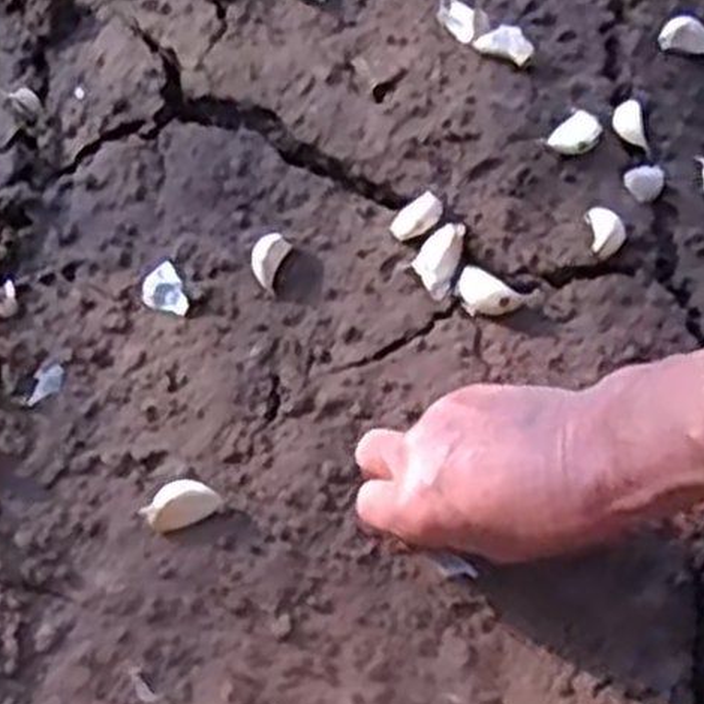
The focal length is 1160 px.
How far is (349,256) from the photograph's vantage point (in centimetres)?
59.5

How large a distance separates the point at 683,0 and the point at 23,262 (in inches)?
16.57

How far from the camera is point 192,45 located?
2.145 feet

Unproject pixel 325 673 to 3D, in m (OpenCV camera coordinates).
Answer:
(-0.012, 0.144, 0.522)

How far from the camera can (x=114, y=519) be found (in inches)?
21.42

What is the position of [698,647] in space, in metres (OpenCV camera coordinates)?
(0.153, 0.131, 0.525)

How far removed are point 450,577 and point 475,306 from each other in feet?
0.43

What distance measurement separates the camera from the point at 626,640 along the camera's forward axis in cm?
53.0

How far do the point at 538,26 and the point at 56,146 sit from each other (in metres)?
0.29

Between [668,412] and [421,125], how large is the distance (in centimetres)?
26.7

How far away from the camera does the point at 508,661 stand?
0.53 metres

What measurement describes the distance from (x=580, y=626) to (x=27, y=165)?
0.37m

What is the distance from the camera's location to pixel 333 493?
55.2cm

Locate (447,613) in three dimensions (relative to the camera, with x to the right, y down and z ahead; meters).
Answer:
(0.043, 0.120, 0.539)

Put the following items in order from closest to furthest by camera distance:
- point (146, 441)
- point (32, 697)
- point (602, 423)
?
point (602, 423) < point (32, 697) < point (146, 441)

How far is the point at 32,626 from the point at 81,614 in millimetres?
22

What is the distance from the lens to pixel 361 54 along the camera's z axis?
659 millimetres

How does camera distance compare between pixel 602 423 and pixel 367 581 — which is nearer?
pixel 602 423

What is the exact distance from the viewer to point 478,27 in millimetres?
665

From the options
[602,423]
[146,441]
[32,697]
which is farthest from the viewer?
[146,441]

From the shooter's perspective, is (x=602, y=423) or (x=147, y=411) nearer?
(x=602, y=423)

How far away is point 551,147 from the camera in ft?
2.05
